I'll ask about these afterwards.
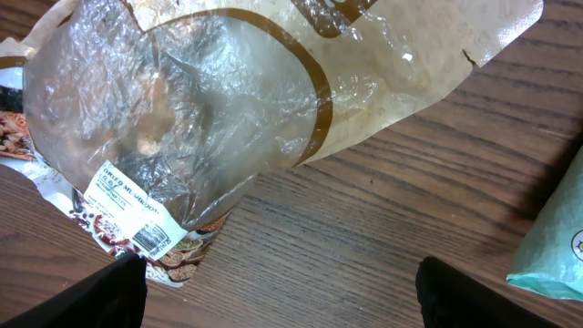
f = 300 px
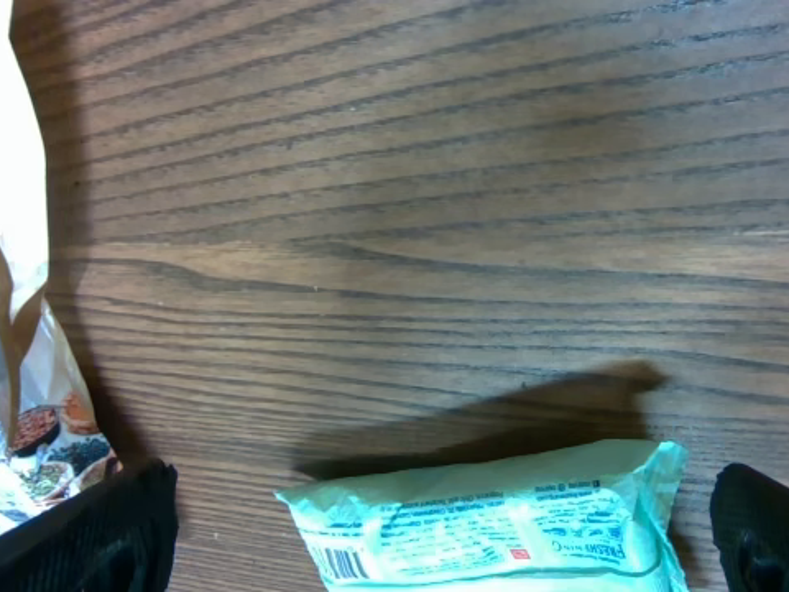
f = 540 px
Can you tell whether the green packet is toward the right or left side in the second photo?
right

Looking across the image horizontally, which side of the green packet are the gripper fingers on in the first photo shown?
left

